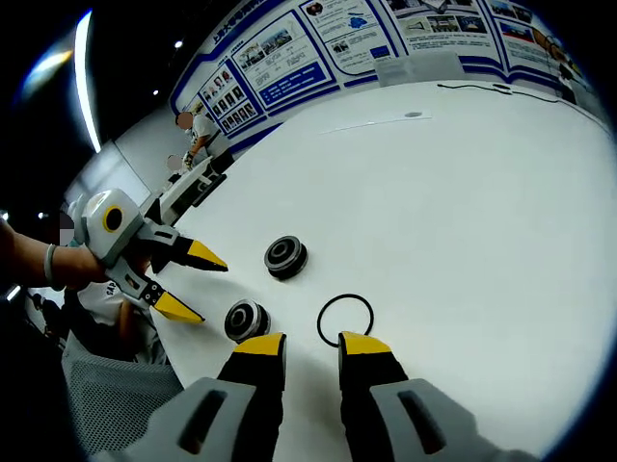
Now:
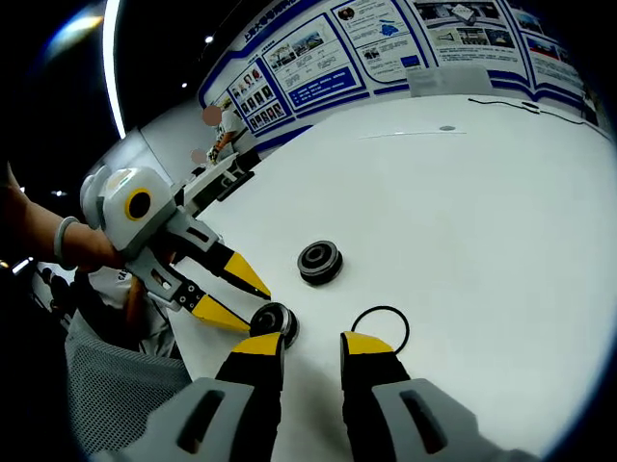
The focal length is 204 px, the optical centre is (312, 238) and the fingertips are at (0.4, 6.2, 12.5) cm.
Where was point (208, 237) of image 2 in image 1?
[172, 234]
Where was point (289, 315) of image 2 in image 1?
[258, 309]
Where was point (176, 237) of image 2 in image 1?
[147, 241]
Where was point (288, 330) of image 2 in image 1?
[258, 324]
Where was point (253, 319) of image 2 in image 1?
[227, 317]
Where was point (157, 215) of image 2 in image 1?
[129, 227]
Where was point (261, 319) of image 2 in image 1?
[234, 316]
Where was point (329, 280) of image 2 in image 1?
[295, 274]
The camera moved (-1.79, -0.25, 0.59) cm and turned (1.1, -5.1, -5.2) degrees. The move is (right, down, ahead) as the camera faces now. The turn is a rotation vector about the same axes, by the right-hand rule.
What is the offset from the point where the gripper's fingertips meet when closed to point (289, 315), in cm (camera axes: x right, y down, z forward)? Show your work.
Same point in image 1: (258, 309)
Lens distortion: too large to triangulate
Estimated depth ≈ 15.8 cm
Right of the camera ≈ -1.8 cm
Down from the camera ≈ 6.3 cm
From the fingertips = (right, down, depth) − fingertips = (-1.8, 6.3, 15.8) − (0.4, 6.2, 12.5) = (-2.2, 0.1, 3.3) cm
Between the fingers? no
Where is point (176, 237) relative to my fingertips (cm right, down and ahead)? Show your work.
Same point in image 1: (147, 241)
Lens distortion: too large to triangulate
Estimated depth ≈ 16.0 cm
Right of the camera ≈ -12.6 cm
Down from the camera ≈ -0.1 cm
From the fingertips = (right, down, depth) − fingertips = (-12.6, -0.1, 16.0) − (0.4, 6.2, 12.5) = (-13.0, -6.3, 3.5) cm
Between the fingers? no
